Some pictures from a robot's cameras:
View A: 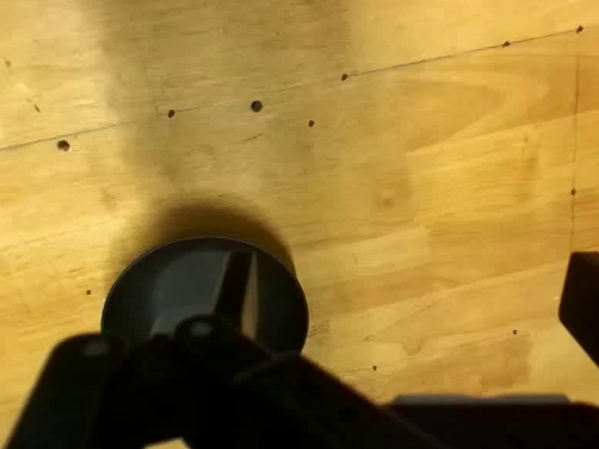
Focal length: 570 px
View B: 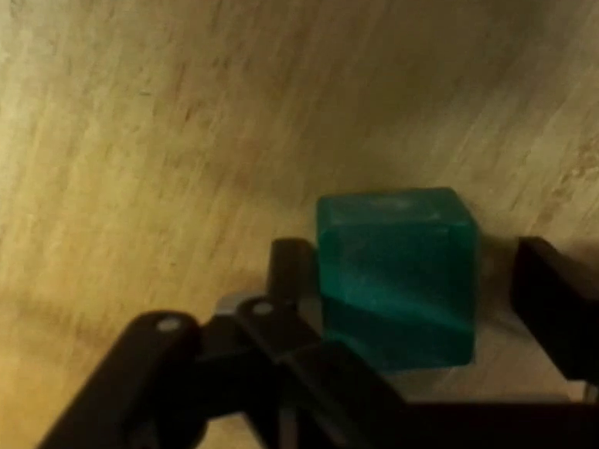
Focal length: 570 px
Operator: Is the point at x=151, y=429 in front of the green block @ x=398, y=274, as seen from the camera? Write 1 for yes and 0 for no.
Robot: 1
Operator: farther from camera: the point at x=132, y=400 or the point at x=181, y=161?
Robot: The point at x=181, y=161.
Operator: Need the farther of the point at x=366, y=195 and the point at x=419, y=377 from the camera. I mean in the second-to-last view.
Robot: The point at x=419, y=377.
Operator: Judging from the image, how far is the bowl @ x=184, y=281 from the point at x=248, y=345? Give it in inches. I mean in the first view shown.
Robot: 16.3 inches.
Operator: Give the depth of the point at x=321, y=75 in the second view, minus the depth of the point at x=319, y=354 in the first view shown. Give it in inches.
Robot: -16.0 inches.
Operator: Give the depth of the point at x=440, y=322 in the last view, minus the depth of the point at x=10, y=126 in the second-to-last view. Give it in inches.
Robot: -12.2 inches.
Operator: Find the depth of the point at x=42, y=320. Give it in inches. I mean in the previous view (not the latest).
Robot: 20.4 inches.
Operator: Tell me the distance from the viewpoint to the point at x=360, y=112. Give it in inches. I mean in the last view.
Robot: 6.3 inches.
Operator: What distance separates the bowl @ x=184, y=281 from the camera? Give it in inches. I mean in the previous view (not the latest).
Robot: 20.1 inches.
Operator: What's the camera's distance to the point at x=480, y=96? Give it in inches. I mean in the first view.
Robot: 19.6 inches.
